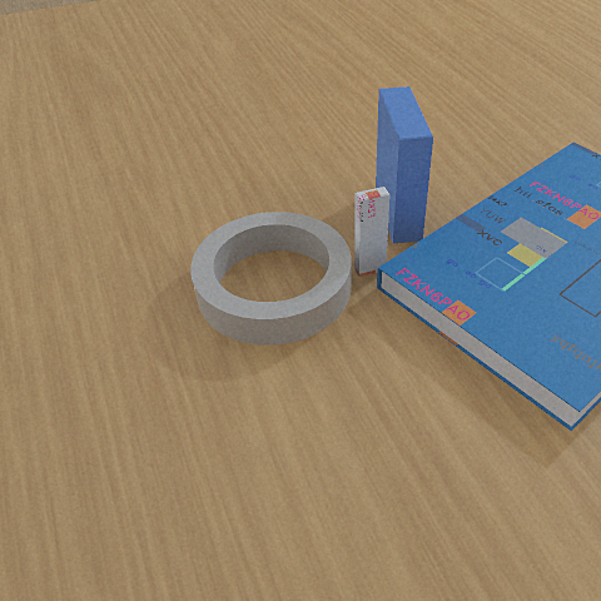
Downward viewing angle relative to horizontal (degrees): 45
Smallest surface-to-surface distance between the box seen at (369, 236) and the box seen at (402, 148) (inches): 1
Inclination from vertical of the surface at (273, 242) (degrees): 0
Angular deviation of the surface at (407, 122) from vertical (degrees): 90
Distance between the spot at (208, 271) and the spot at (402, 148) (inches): 6
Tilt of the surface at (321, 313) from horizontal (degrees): 89
